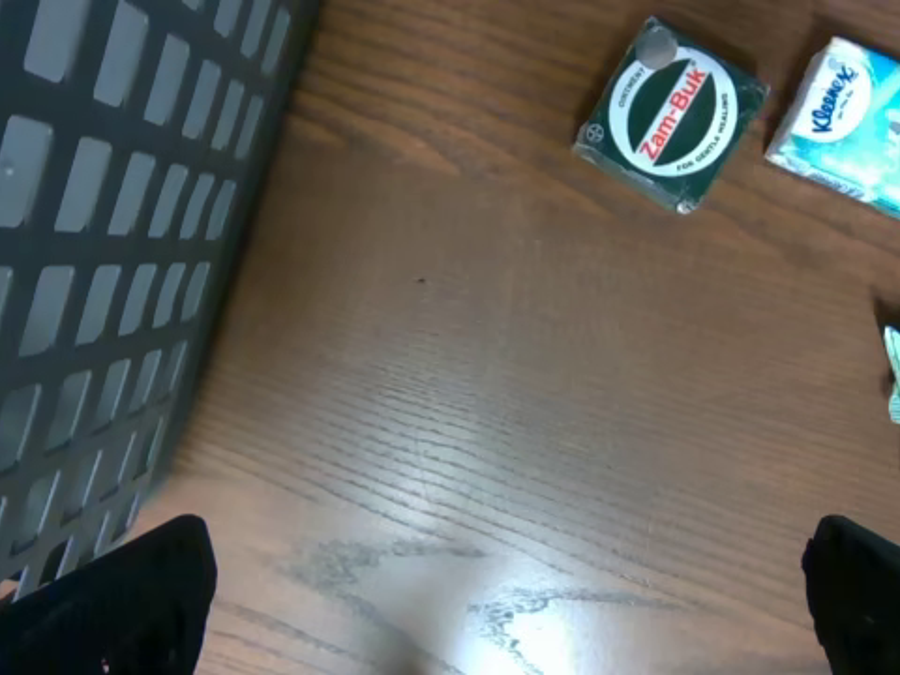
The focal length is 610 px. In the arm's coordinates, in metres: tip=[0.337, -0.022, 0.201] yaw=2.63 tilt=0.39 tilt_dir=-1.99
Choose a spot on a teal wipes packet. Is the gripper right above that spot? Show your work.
Teal wipes packet: at (880, 128)
Where the gripper would land: (516, 380)
Offset right in the picture ≈ 0.154 m
Offset up in the picture ≈ 0.116 m
Picture right, in the arm's axes = (cos(yaw), sin(yaw)) = (cos(2.63), sin(2.63)) = (-0.872, 0.490)
Picture up, in the arm's axes = (-sin(yaw), cos(yaw)) = (-0.490, -0.872)
Move = offset right * picture right + offset up * picture up = 0.154 * (-0.872, 0.490) + 0.116 * (-0.490, -0.872) = (-0.191, -0.026) m
Goal = tip + move = (0.337, -0.022) + (-0.191, -0.026) = (0.146, -0.048) m
Distance to move = sqrt((-0.191)^2 + (-0.026)^2) = 0.193 m
Lined up (within 0.02 m)? 0.193 >= 0.02, so no
